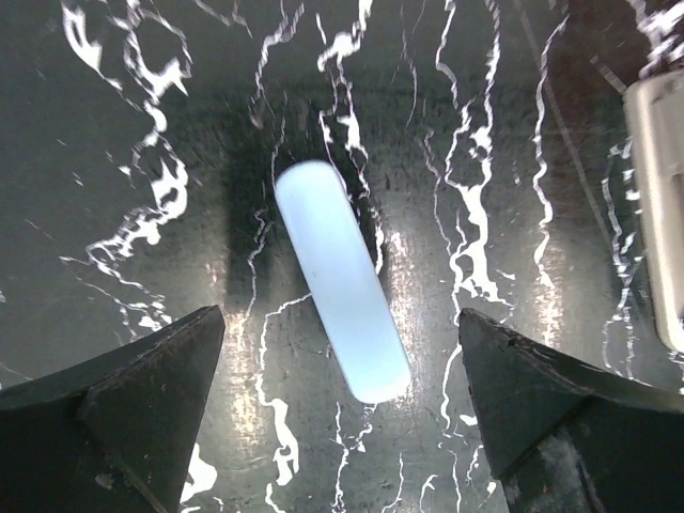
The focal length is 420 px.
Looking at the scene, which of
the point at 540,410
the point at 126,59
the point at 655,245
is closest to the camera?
the point at 540,410

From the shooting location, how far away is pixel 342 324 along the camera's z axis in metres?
0.170

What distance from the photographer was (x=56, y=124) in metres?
0.189

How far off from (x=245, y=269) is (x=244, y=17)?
11.7 centimetres

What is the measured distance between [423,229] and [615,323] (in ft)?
0.410

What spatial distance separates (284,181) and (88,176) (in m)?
0.100

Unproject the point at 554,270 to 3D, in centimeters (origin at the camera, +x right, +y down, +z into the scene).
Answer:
(11.4, 0.6, 22.4)

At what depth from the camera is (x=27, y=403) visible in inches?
2.32

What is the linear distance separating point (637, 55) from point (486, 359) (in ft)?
0.628

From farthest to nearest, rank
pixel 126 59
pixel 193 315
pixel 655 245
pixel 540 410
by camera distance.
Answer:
pixel 655 245, pixel 126 59, pixel 193 315, pixel 540 410

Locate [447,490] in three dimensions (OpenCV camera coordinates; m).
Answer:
(0.061, 0.135, 0.243)

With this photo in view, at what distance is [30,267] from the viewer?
7.85 inches

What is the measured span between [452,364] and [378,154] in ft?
0.393

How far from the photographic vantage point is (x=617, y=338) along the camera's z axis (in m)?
0.235

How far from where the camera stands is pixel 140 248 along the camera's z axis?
0.203 meters

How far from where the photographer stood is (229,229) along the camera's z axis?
0.205m

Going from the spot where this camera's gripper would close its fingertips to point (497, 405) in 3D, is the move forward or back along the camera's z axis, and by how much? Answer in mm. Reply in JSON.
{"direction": "back", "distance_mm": 40}

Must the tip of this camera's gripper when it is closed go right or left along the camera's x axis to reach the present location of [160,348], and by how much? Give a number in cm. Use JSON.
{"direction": "left", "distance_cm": 4.1}

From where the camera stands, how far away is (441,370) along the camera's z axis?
0.229 m

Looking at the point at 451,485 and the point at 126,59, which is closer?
the point at 126,59

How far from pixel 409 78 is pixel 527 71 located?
5.9 centimetres

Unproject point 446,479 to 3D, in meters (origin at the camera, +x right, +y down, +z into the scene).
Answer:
(0.060, 0.128, 0.241)

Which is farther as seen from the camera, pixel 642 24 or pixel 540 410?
pixel 642 24

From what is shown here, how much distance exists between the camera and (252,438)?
226 mm

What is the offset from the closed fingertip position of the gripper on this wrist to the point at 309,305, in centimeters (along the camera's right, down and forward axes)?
(-1.6, 0.4, 6.6)

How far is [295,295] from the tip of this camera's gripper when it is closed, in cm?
6.8

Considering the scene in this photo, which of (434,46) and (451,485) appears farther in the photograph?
(451,485)
